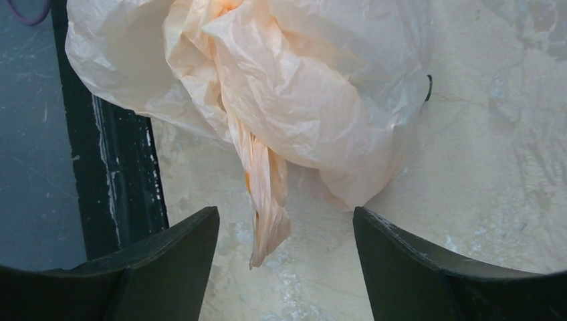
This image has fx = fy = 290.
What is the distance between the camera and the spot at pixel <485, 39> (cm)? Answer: 26.1cm
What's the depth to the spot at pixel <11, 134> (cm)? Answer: 38.2cm
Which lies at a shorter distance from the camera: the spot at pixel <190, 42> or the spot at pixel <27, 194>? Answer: The spot at pixel <190, 42>
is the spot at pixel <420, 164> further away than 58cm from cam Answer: Nope
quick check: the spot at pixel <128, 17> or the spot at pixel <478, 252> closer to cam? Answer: The spot at pixel <128, 17>
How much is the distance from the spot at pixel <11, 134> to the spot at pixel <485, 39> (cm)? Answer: 56.7cm
